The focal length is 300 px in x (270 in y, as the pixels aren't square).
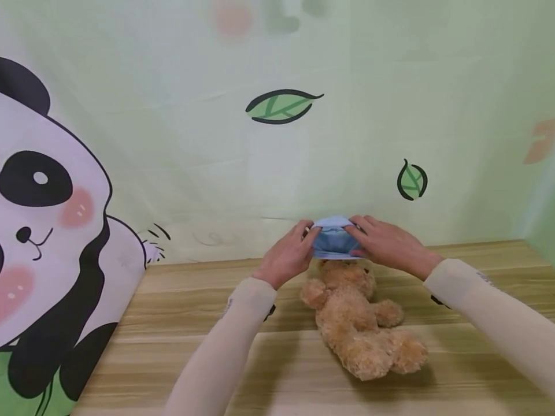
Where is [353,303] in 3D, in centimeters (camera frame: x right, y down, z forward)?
(14.6, 20.5, 58.0)

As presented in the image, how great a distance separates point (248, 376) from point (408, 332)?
0.30 meters

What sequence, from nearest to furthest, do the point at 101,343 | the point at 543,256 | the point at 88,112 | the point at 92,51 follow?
the point at 92,51, the point at 88,112, the point at 101,343, the point at 543,256

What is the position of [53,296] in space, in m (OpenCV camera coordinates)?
(-0.386, 0.170, 0.503)

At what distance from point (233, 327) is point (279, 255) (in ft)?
0.56

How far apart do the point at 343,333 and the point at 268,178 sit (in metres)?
0.36

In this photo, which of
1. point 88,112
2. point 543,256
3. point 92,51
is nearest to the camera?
point 92,51

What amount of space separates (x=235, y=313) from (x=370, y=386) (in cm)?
29.1

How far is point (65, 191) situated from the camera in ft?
1.82

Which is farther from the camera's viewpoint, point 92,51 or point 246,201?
point 246,201

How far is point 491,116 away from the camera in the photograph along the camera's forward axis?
0.56 metres

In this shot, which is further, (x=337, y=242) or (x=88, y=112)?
(x=337, y=242)

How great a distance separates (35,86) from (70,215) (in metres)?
0.26

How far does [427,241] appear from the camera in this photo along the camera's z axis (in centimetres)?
77.5

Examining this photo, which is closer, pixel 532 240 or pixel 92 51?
pixel 92 51

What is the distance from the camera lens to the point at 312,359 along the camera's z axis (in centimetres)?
57.3

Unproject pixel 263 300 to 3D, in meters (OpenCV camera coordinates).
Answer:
(-0.022, 0.162, 0.470)

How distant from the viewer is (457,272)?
44.9cm

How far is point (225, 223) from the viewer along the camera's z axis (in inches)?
28.74

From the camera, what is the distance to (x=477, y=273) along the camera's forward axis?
0.44m

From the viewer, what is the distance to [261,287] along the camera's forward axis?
0.49 metres

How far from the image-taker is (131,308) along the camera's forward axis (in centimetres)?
73.1

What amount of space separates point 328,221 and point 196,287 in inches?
16.53
